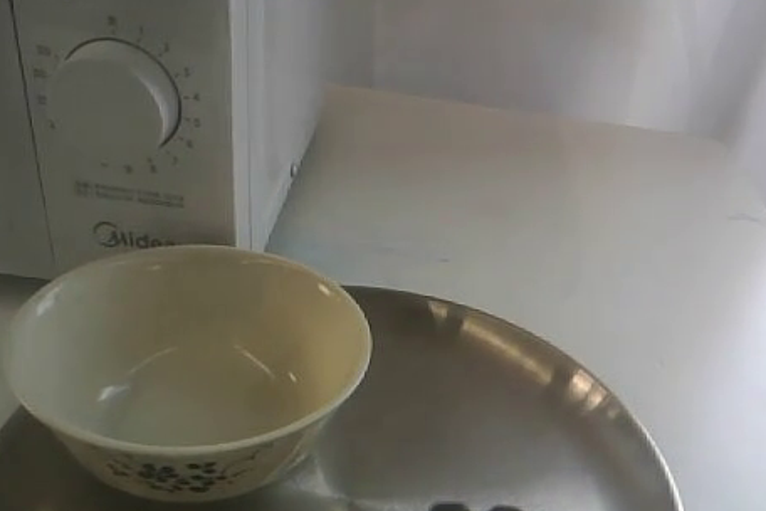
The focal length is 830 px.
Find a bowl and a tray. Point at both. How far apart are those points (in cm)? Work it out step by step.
Bowl: at (187, 368), depth ≈ 37.4 cm
Tray: at (578, 436), depth ≈ 37.9 cm
Difference across the image ≈ 18.0 cm
Depth difference = 37.9 - 37.4 = 0.5 cm
Distance = √(difference across the image² + depth difference²) = √(18.0² + 0.5²) = 18.0 cm
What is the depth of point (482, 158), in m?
0.662
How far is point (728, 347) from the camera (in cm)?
47.5
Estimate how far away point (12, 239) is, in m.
0.386
